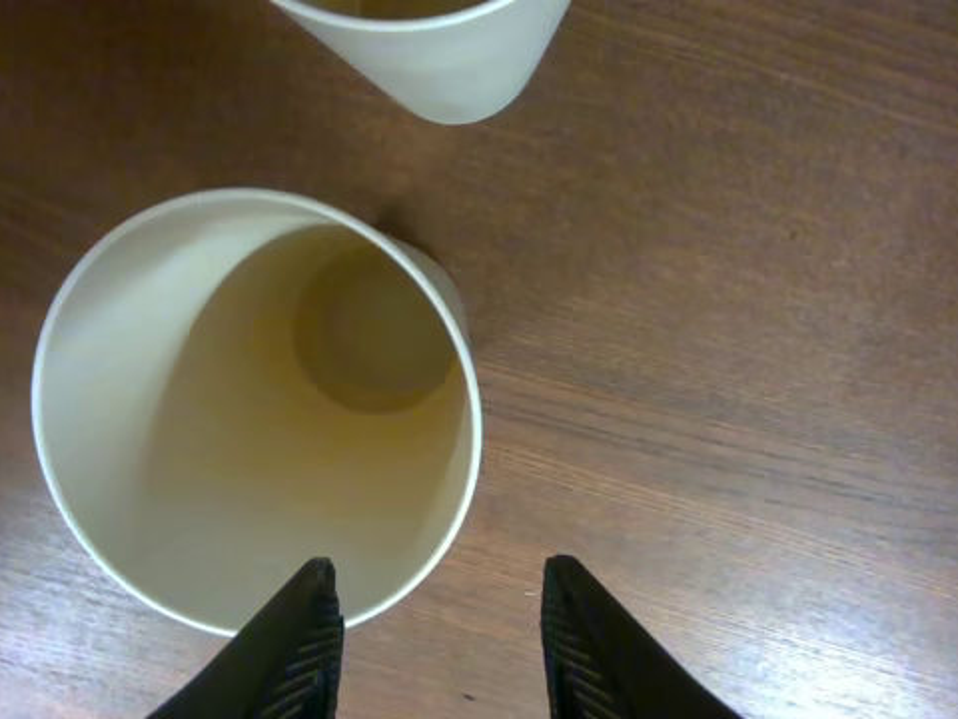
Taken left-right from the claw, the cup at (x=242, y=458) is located 6.2 centimetres to the left.
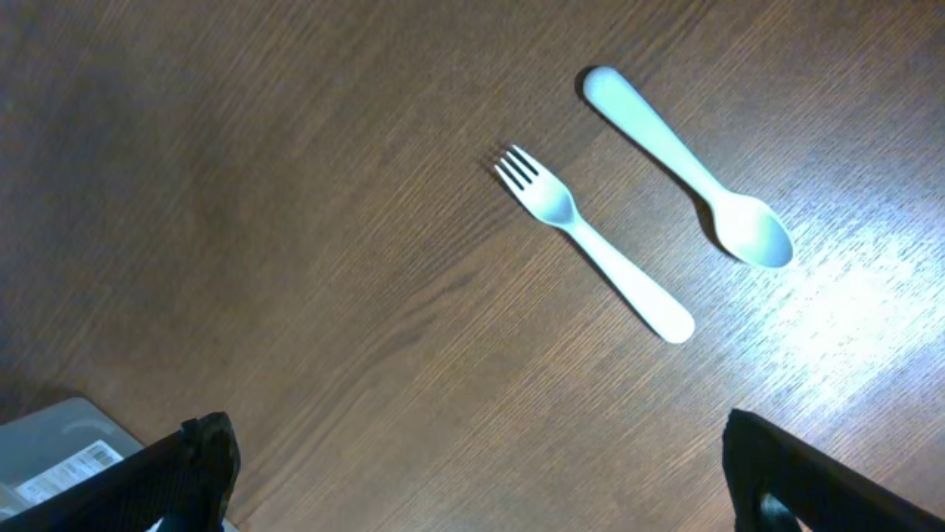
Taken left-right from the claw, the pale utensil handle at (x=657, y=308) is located 11.6 centimetres to the right.
